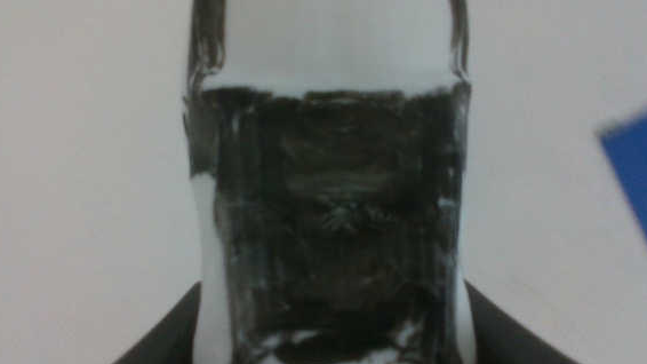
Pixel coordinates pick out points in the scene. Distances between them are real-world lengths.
Going straight from the spot at pixel (231, 121) to the spot at pixel (358, 349) covers 38 millimetres.
Going straight from the spot at pixel (40, 291) to the spot at pixel (469, 334) covers 234 millimetres.
Going straight from the spot at pixel (458, 161) to the spot at pixel (460, 143) covers 9 millimetres.
Between the spot at pixel (40, 291) and the spot at pixel (231, 121), the greater distance from the camera belongs to the spot at pixel (40, 291).
Looking at the spot at pixel (458, 161) and the spot at pixel (469, 334), what sits nearer the lens is the spot at pixel (469, 334).
The z-distance from the camera to the spot at pixel (460, 143) is 250 millimetres.
In this image, the depth of the spot at pixel (358, 349) is roughly 73 millimetres.
